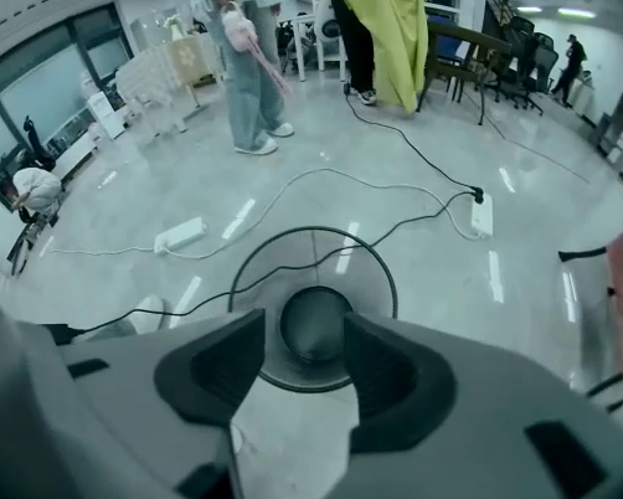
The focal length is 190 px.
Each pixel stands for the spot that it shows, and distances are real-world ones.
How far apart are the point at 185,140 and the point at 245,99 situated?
2.792ft

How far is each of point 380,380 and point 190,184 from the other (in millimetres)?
1080

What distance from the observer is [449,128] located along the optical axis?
0.895m

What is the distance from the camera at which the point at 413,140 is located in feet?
2.729

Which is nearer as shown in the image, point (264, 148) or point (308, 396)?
point (308, 396)

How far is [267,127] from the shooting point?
96.9cm

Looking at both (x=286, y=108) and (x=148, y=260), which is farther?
(x=286, y=108)

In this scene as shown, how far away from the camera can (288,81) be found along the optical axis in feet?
5.811

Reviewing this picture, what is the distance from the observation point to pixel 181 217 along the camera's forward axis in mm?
711

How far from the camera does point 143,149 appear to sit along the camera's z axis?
1284mm

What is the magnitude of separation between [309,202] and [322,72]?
2581 millimetres

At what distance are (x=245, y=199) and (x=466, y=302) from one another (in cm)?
83.6

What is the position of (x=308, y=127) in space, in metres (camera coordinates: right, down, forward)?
(-0.015, -0.742, 0.994)

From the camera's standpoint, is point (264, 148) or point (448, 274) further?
point (264, 148)

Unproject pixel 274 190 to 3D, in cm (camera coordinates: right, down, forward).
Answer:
(-15.0, -23.9, 72.6)

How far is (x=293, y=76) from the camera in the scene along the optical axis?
6.268ft

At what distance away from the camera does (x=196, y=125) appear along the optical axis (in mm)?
1313

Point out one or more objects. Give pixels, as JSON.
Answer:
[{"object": "yellow-green cloth", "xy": [395, 6]}]
